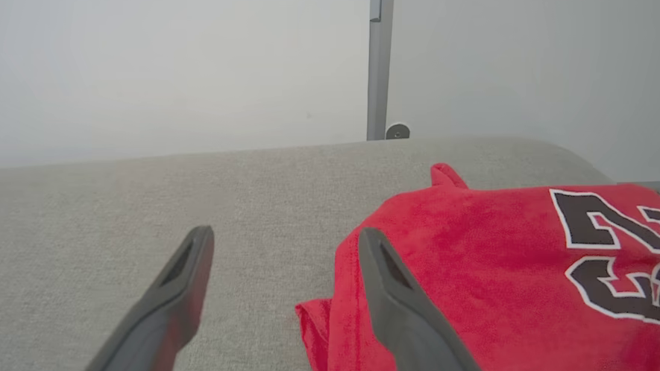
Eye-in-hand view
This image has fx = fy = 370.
<question>How long would a straight line from the garment at (476, 278) to point (171, 310) be? Give it in m. Roughly is fine. Tell me briefly.</question>
<answer>Just about 0.20 m.</answer>
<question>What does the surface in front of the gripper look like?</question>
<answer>It is a plain grey surface with a finely textured, fabric-like appearance.</answer>
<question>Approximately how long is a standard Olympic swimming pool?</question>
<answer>A standard Olympic swimming pool is 50 metres long.</answer>
<question>I want the one farther from the camera, point (211, 161) or point (129, 144). Tell me briefly.</question>
<answer>Point (129, 144) sits farther back.</answer>
<question>Can you tell how far the garment at (476, 278) is from the camera? Give it in m. Roughly is fine. Tell me briefly.</question>
<answer>About 0.23 m.</answer>
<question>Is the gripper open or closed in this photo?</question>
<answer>The gripper is open, with a clear gap between its two fingers.</answer>
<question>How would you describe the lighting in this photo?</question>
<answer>The lighting is soft and fairly even, with no harsh shadows.</answer>
